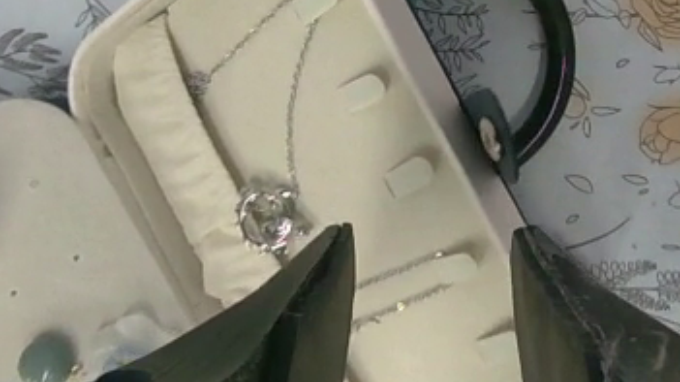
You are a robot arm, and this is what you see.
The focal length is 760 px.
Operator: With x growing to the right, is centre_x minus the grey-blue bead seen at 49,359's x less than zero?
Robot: No.
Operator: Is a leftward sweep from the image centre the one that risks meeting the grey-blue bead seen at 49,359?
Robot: Yes.
